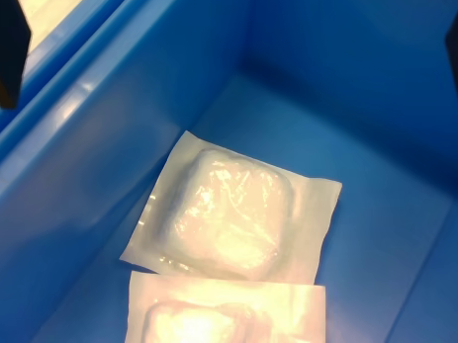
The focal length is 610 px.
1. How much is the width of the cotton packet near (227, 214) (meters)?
about 0.055m
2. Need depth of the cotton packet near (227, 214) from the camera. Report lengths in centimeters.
about 26.0cm
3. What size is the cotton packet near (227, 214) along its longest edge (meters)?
about 0.080m
